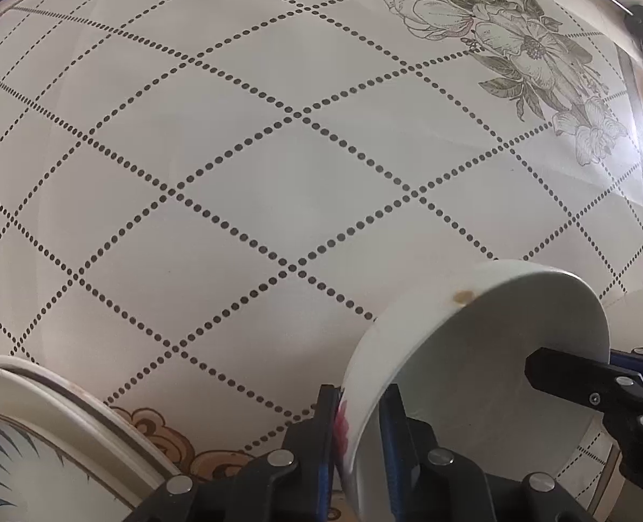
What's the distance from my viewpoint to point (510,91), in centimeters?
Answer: 14.8 cm.
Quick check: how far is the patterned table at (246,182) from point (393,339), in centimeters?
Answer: 9.1 cm.
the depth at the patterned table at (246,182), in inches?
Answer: 5.3 in.
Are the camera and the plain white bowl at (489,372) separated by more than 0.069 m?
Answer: Yes.
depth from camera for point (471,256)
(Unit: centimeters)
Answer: 14.6 cm.
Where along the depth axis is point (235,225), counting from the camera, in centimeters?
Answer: 13.5 cm.
